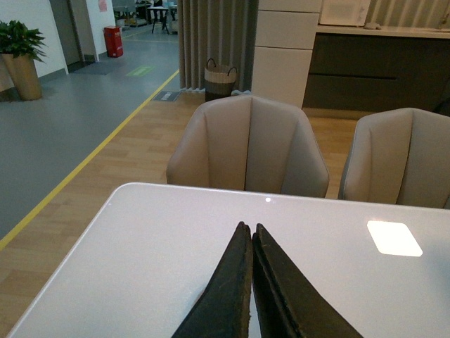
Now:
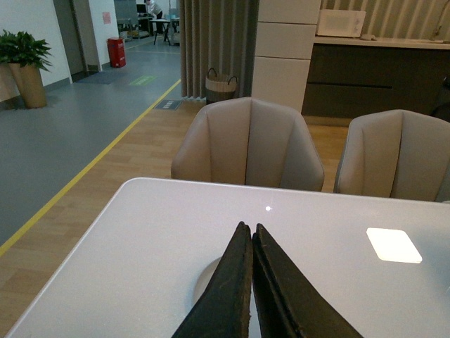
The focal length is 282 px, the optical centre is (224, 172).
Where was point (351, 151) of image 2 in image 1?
[357, 153]
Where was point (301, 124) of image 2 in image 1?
[305, 124]
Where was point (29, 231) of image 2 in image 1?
[24, 229]
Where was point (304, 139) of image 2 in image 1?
[308, 140]
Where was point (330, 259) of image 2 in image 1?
[336, 277]
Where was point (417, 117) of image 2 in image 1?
[428, 116]
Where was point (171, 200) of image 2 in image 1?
[166, 208]
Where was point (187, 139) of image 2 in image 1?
[183, 140]
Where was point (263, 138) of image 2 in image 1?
[264, 138]
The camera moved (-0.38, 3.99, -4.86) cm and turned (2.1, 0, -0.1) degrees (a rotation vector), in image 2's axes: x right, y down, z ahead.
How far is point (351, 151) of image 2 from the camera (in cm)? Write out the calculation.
Same point in image 1: (357, 153)
Lens distortion: small
With the camera's turn undone = (357, 153) rotated by (-2.1, 0, 0.1) degrees = (357, 164)
Disparity in y = 164 - 151 = 13 px
Pixels from centre = 164 - 172 = -8 px
Depth = (focal length · move down - pixels from centre · move ahead) / disparity = (282 · 3.99 - (-8) · (-4.86)) / 13 = (1125.18 - 38.88) / 13 = 1086.3 / 13 = 83.6 cm
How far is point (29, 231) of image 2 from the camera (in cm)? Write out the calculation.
Same point in image 1: (24, 229)
Lens distortion: small
With the camera's turn undone = (24, 229) rotated by (-2.1, 0, 0.1) degrees = (22, 239)
Disparity in y = 239 - 231 = 8 px, too small to triangulate
Depth ≈ 164.8 cm
